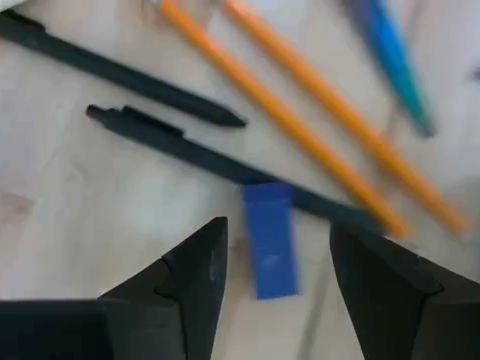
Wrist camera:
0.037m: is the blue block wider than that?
No.
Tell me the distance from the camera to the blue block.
0.14m.
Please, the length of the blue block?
0.05m.
